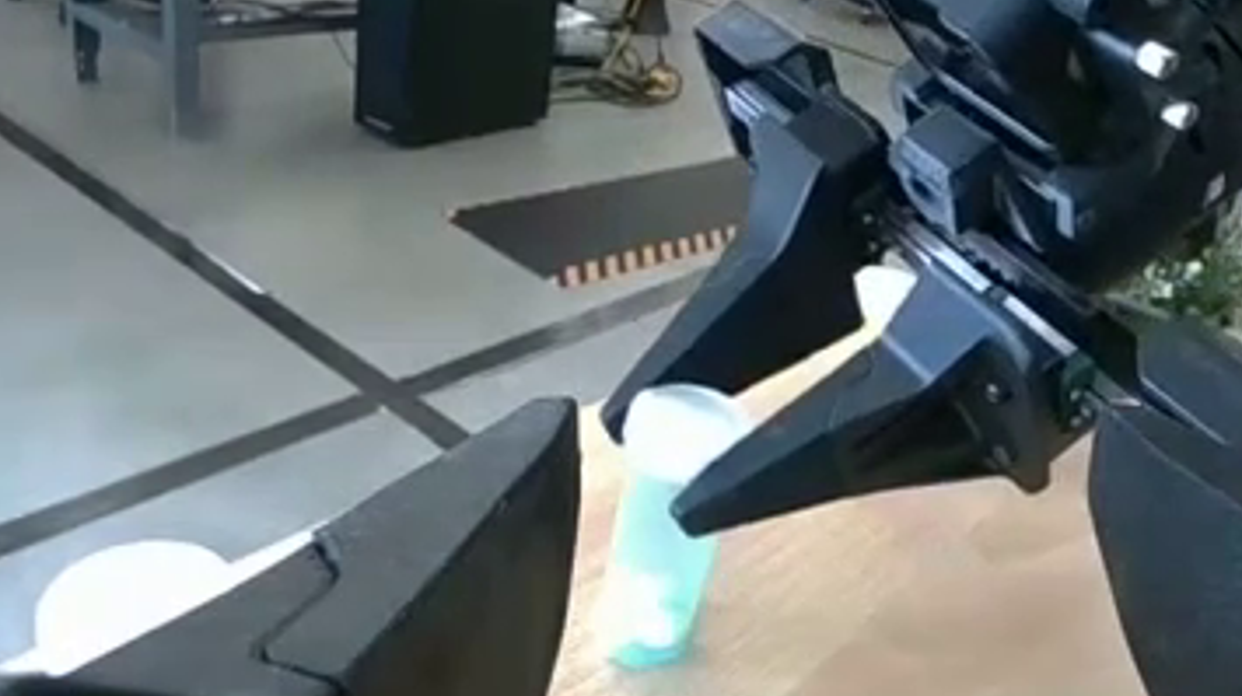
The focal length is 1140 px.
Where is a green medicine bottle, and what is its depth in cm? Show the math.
Pixel: (652, 540)
Edges: (623, 667), (698, 387)
Size in the image = √((698 − 623)² + (667 − 387)²) = 290 px
Physical size ≈ 6.7 cm
Depth = focal length × physical size ÷ size in the image = 1140 × 6.7 ÷ 290 = 26.3 cm
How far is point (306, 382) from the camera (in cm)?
211.3
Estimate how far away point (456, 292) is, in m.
2.54
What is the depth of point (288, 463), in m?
1.88
